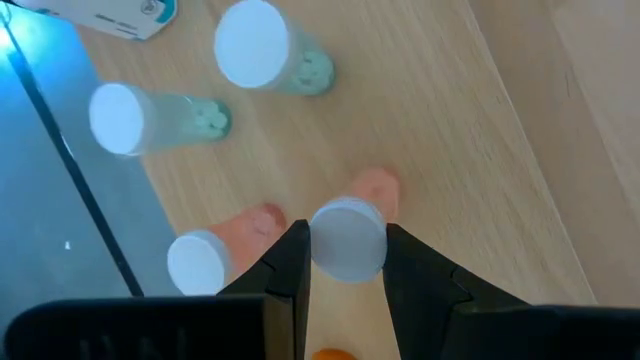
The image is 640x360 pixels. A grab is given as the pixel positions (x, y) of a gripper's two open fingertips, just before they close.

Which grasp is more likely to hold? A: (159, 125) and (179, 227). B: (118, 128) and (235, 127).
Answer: B

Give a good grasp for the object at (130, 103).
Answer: [[168, 66], [176, 176]]

